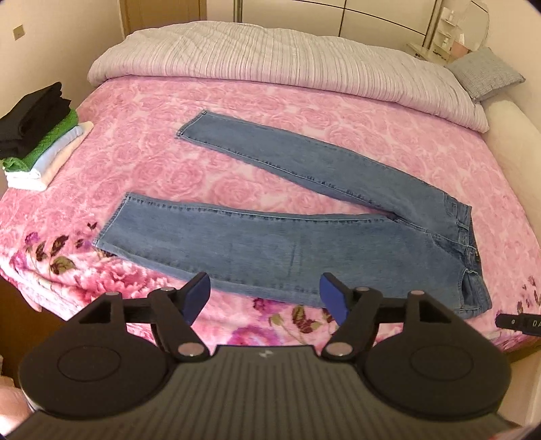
- what's the real distance the spot at pixel (469, 250) to the bed seen at (152, 111)
Use cm. Just the number.
= 110.2
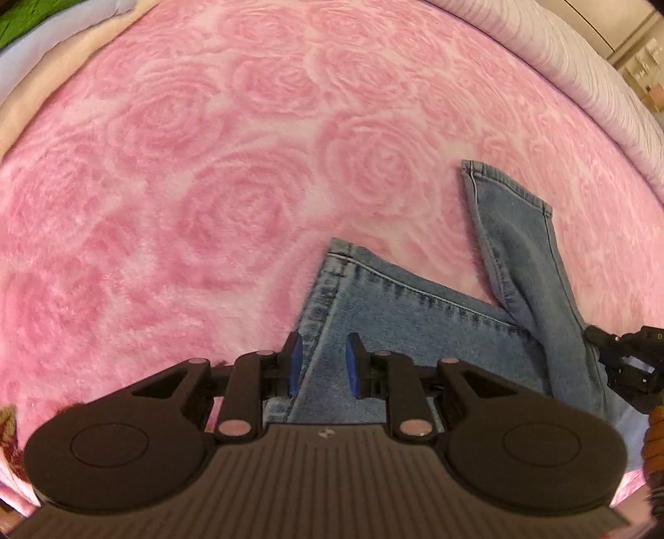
- what's the real distance the spot at pixel (272, 372) to the spot at pixel (353, 318)
Use cm. Just the number.
= 10.8
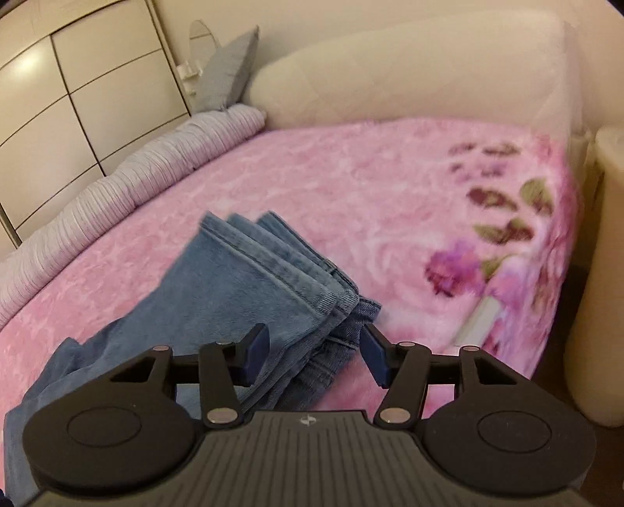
- what's the real distance the jeans seen at (272, 281) to the spot at pixel (215, 201)
Use cm. Just the number.
= 45.5
